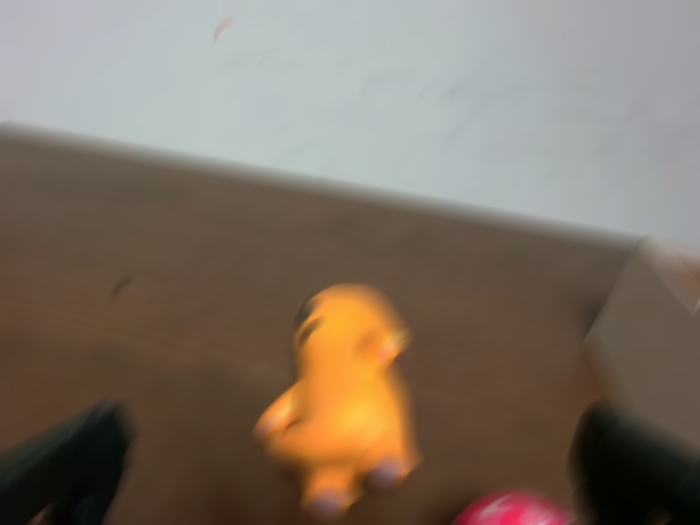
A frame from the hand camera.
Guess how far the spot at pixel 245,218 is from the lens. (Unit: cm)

About 51.1 cm.

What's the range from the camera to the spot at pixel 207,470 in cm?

About 25.8 cm.

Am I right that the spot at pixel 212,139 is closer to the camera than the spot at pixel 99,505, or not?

nope

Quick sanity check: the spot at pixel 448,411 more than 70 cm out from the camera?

nope

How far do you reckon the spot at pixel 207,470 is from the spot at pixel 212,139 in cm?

Roughly 44.8 cm.

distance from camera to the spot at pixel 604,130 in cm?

About 55.3 cm from the camera.

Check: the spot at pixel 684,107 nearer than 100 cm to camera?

yep

